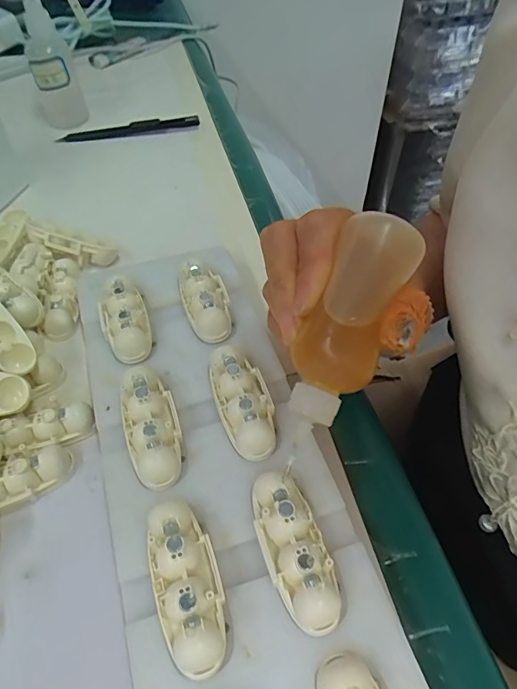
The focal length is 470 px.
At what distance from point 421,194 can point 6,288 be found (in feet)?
3.921

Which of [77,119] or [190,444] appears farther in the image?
[77,119]

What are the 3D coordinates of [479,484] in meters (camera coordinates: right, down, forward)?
(0.127, 0.080, 0.270)

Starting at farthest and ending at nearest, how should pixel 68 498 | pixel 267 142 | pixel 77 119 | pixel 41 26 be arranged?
pixel 267 142, pixel 77 119, pixel 41 26, pixel 68 498

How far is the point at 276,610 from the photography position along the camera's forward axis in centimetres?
17.9

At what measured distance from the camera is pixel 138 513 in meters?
0.202

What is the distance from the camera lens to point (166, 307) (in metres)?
0.283

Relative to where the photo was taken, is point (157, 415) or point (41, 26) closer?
point (157, 415)

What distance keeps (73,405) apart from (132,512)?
7.2cm

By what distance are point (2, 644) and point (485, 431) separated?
248mm

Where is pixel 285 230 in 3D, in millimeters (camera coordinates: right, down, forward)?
(12, -50, 209)

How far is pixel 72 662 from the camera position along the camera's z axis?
0.184 m

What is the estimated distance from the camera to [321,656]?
0.169 metres

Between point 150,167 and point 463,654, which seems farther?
point 150,167

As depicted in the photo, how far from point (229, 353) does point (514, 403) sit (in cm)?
14.7

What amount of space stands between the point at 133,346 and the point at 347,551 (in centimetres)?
14.4

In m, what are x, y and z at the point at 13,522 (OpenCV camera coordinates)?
(-0.116, 0.084, 0.219)

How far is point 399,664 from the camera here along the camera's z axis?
0.168 metres

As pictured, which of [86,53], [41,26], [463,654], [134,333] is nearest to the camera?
[463,654]

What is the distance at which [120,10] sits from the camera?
23.70 inches

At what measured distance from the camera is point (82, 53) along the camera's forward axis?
0.541m

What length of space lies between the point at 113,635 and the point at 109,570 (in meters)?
0.026

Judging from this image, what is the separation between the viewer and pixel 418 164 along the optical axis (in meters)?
1.196
